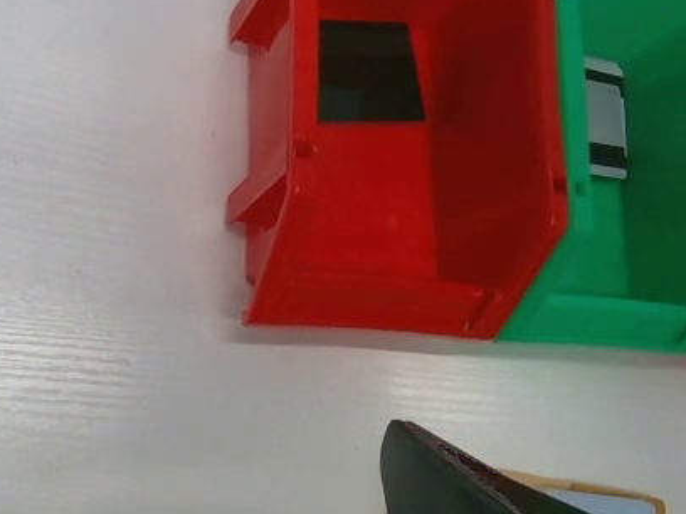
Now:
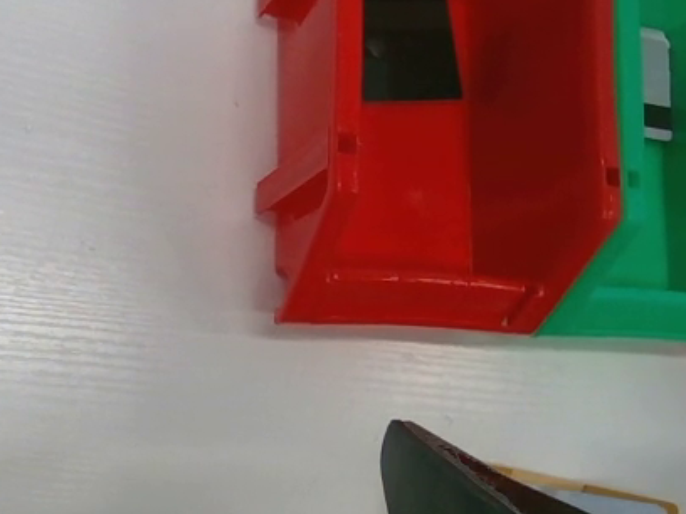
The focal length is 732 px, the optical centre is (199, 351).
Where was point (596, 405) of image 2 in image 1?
[565, 412]
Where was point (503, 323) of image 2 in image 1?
[471, 333]
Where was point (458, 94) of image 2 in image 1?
[421, 116]
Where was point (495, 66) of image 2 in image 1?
[455, 93]
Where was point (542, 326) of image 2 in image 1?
[502, 331]
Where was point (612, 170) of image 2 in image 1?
[560, 180]
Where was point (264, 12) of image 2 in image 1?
[235, 39]
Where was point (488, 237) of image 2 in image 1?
[455, 253]
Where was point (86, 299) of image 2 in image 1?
[73, 318]
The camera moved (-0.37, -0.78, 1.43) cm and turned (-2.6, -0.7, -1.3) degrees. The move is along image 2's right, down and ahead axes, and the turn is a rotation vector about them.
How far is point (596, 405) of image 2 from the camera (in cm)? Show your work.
Same point in image 1: (565, 412)
Lens distortion: small
With the camera's turn undone = (565, 412) rotated by (2.6, 0.7, 1.3) degrees = (574, 387)
Parallax in x = 574 - 596 = -22 px
Pixels from centre = 574 - 199 = 375 px
Depth = (focal length · move right - pixels from centre · move ahead) / parallax = (732 · (-0.37) - 375 · 1.43) / (-22) = (-270.84 - 536.25) / (-22) = -807.09 / (-22) = 36.7 cm
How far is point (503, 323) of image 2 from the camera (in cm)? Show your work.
Same point in image 1: (471, 333)
Lens distortion: small
With the camera's turn undone = (471, 333) rotated by (2.6, 0.7, 1.3) degrees = (482, 306)
Parallax in x = 482 - 503 = -21 px
Pixels from centre = 482 - 199 = 283 px
Depth = (focal length · move right - pixels from centre · move ahead) / parallax = (732 · (-0.37) - 283 · 1.43) / (-21) = (-270.84 - 404.69) / (-21) = -675.53 / (-21) = 32.2 cm
